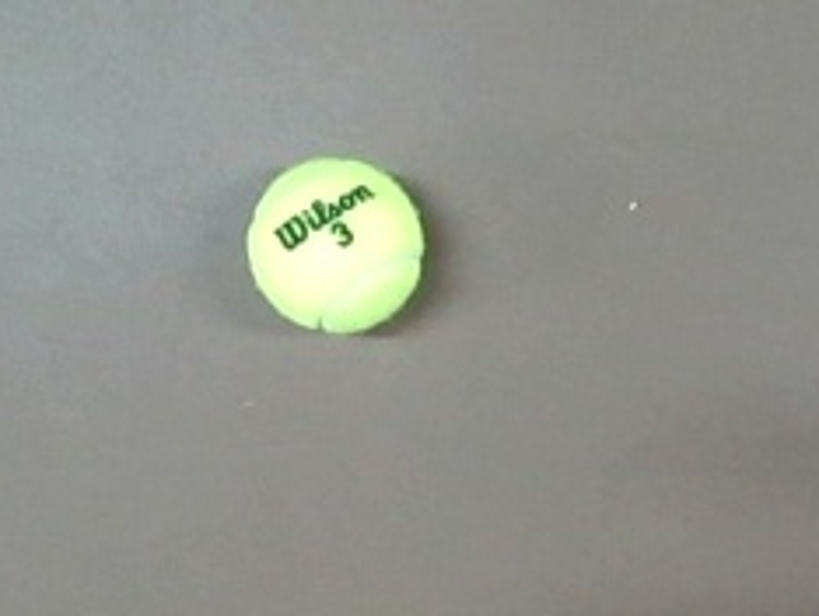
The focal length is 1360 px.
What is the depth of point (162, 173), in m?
0.568
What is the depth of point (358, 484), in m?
0.590
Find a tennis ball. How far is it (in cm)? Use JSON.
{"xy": [334, 239], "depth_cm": 51.3}
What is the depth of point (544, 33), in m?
0.561
